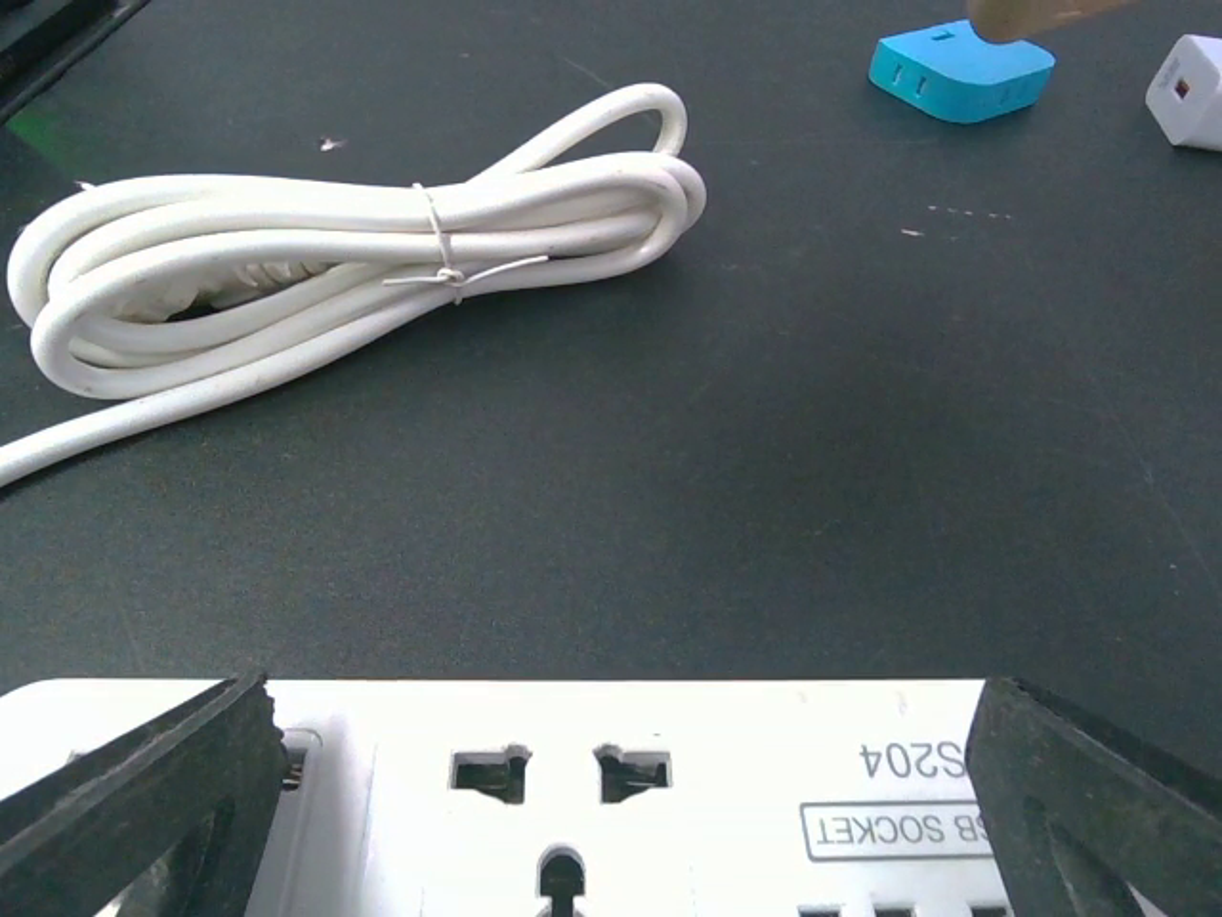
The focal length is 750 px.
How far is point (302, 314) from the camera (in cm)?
18.6
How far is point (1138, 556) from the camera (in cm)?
16.6
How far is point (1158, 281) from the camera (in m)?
0.238
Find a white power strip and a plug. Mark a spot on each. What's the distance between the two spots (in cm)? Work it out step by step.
White power strip: at (816, 797), depth ~ 10.1 cm
Plug: at (961, 77), depth ~ 29.1 cm
Difference across the image ~ 22.6 cm
Depth difference = 29.1 - 10.1 = 19.0 cm
Total distance = sqrt(difference across the image**2 + depth difference**2) = sqrt(22.6**2 + 19.0**2) = 29.5 cm
